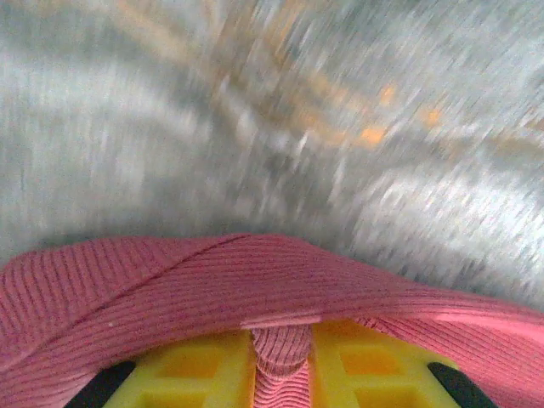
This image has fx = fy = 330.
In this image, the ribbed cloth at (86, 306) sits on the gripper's left.
